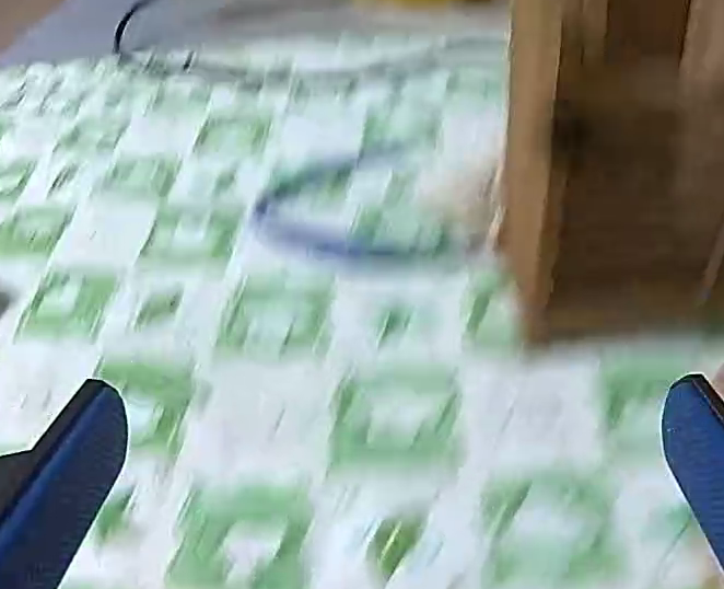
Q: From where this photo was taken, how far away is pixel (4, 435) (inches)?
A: Approximately 9.0 inches
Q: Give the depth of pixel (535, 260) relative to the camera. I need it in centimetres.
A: Approximately 22.1 centimetres
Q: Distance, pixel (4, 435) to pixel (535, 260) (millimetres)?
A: Approximately 206 millimetres
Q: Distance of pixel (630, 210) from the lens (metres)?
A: Approximately 0.205 metres
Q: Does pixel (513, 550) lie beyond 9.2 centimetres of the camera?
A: Yes
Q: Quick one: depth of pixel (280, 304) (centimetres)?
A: Approximately 27.3 centimetres
